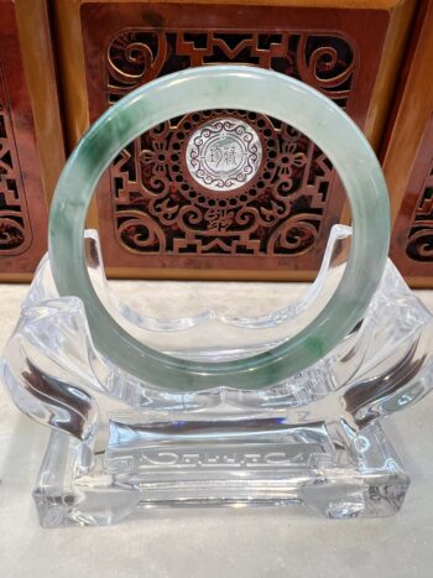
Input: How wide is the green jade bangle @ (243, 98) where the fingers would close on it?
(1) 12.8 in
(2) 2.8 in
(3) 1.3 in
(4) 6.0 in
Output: 2
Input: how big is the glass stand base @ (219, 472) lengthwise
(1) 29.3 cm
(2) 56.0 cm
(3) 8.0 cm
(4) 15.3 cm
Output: 3
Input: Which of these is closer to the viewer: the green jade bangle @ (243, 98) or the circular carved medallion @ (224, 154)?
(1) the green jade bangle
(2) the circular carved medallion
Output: 1
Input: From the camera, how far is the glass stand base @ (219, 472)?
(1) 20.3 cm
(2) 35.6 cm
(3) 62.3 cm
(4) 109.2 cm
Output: 1
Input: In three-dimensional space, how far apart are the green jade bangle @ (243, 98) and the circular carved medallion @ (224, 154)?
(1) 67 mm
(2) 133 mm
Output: 1
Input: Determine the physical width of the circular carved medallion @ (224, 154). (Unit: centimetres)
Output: 2.1 cm
